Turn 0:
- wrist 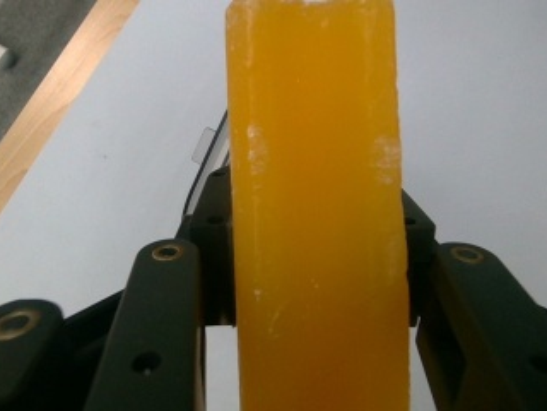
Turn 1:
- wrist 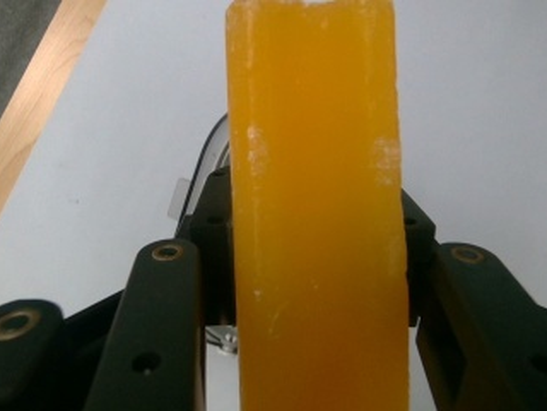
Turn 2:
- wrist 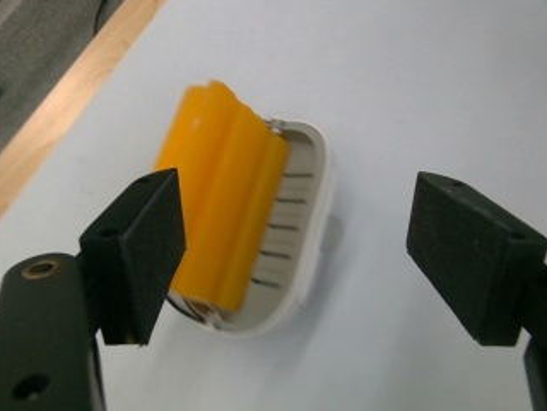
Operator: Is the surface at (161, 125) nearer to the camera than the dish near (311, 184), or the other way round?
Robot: dish near (311, 184)
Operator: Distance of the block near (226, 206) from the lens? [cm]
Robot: 20.6
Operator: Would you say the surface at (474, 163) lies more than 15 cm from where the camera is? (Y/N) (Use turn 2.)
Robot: Y
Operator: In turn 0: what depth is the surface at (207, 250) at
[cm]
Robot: 8.5
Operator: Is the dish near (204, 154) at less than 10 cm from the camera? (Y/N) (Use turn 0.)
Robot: N
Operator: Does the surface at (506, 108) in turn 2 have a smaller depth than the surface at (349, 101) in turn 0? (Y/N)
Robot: N
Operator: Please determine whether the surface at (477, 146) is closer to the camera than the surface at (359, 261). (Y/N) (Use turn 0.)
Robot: N
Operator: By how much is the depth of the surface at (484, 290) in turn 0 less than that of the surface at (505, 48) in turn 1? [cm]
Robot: 16.4
